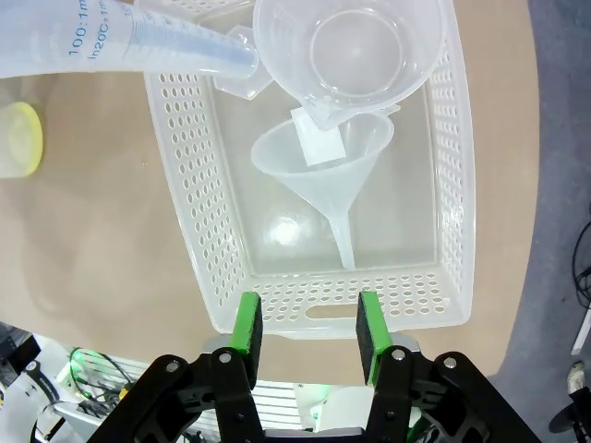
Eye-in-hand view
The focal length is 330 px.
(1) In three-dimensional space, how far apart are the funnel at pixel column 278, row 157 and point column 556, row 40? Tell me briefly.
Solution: Straight line: 117.7 centimeters.
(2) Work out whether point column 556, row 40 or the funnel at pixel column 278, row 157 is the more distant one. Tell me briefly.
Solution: Point column 556, row 40 is the more distant one.
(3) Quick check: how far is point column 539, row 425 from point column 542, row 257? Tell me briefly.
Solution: About 139.4 centimeters apart.
